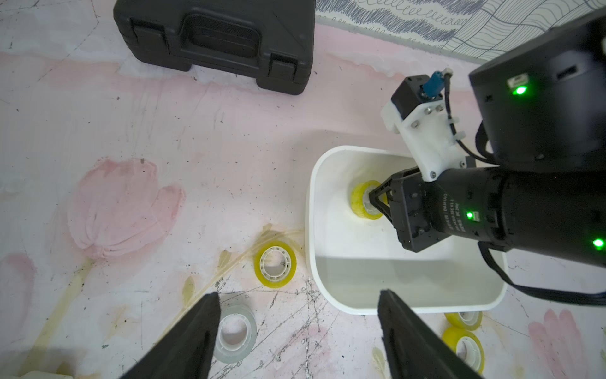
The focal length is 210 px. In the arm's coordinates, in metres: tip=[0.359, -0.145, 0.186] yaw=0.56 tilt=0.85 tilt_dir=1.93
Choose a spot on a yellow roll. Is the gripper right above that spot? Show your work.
Yellow roll: at (270, 280)
Spot straight below the gripper: (269, 284)
Error right in the picture ~ 0.001 m
Error up in the picture ~ 0.003 m
Picture right, in the arm's axes = (cos(yaw), sin(yaw)) = (cos(0.56), sin(0.56)) = (0.847, 0.531)
Picture up, in the arm's axes = (-sin(yaw), cos(yaw)) = (-0.531, 0.847)
Move = error right * picture right + error up * picture up = 0.001 * (0.847, 0.531) + 0.003 * (-0.531, 0.847) = (-0.001, 0.003) m
New position = tip + move = (0.359, -0.145) + (-0.001, 0.003) = (0.358, -0.142) m
Distance to move = sqrt((-0.001)**2 + 0.003**2) = 0.003 m
Lined up (within 0.02 m)? 0.003 < 0.02, so yes
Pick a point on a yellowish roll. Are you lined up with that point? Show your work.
Yellowish roll: at (459, 338)
Spot straight below the gripper: (269, 284)
Error right in the picture ~ 0.238 m
Error up in the picture ~ -0.062 m
Picture right, in the arm's axes = (cos(yaw), sin(yaw)) = (cos(0.56), sin(0.56)) = (0.847, 0.531)
Picture up, in the arm's axes = (-sin(yaw), cos(yaw)) = (-0.531, 0.847)
Move = error right * picture right + error up * picture up = 0.238 * (0.847, 0.531) + (-0.062) * (-0.531, 0.847) = (0.235, 0.074) m
New position = tip + move = (0.359, -0.145) + (0.235, 0.074) = (0.594, -0.071) m
Distance to move = sqrt(0.235**2 + 0.074**2) = 0.246 m
Lined up (within 0.02 m)? 0.246 >= 0.02, so no
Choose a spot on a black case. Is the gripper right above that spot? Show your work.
Black case: at (245, 37)
Spot straight below the gripper: (269, 284)
Error right in the picture ~ -0.049 m
Error up in the picture ~ 0.280 m
Picture right, in the arm's axes = (cos(yaw), sin(yaw)) = (cos(0.56), sin(0.56)) = (0.847, 0.531)
Picture up, in the arm's axes = (-sin(yaw), cos(yaw)) = (-0.531, 0.847)
Move = error right * picture right + error up * picture up = -0.049 * (0.847, 0.531) + 0.280 * (-0.531, 0.847) = (-0.190, 0.211) m
New position = tip + move = (0.359, -0.145) + (-0.190, 0.211) = (0.169, 0.066) m
Distance to move = sqrt((-0.190)**2 + 0.211**2) = 0.284 m
Lined up (within 0.02 m)? 0.284 >= 0.02, so no
